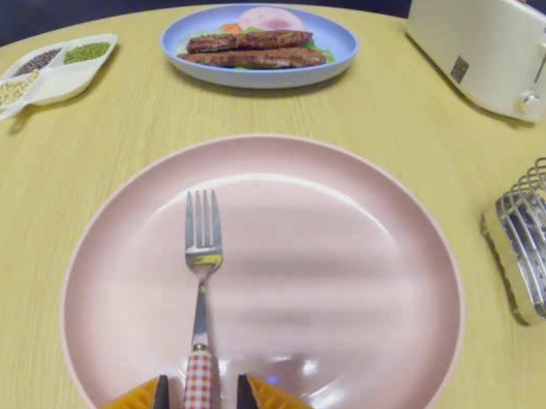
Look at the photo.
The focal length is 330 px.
the point at <152, 282> distance to camera: 157 millimetres
distant one of the point at <360, 280>, the point at <53, 140>: the point at <53, 140>
camera range to the point at <151, 62>: 313 millimetres
